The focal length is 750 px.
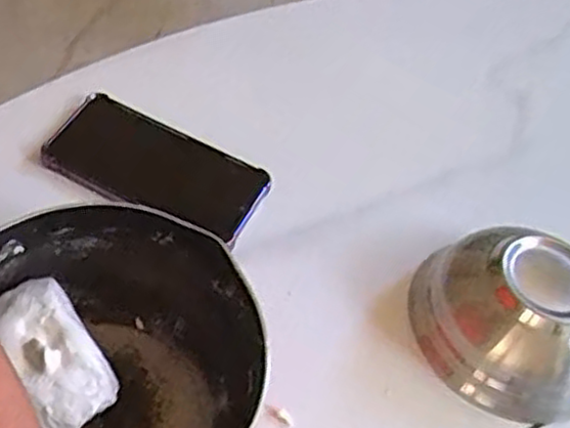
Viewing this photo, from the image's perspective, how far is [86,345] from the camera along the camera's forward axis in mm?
409

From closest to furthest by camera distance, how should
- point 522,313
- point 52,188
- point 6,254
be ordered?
1. point 6,254
2. point 522,313
3. point 52,188

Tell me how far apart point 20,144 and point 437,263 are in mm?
306

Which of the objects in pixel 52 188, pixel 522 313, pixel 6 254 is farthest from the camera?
pixel 52 188

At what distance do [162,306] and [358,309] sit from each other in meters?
0.140

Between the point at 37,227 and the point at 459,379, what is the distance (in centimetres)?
27.7

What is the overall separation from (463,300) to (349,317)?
0.073 metres

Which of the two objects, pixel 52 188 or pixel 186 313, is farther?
pixel 52 188

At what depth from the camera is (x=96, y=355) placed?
0.409 metres

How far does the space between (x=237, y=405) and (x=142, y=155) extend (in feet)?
0.644

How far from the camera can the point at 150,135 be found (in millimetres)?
566

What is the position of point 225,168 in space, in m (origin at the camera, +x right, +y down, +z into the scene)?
(-0.045, -0.034, 0.560)

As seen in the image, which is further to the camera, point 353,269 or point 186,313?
point 353,269

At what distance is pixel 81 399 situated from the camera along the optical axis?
0.390 m

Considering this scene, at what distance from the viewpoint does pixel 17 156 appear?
0.526 metres

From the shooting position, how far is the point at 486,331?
486 millimetres

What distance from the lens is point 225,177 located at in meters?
0.555

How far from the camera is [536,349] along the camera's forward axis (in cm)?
47.3

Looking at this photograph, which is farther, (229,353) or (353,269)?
(353,269)

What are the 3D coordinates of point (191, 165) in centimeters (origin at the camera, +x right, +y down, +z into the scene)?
(-7.0, -3.6, 55.7)

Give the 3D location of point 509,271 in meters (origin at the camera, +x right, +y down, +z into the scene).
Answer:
(0.132, 0.034, 0.485)

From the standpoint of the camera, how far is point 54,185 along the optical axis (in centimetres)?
53.0

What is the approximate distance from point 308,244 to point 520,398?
0.174m
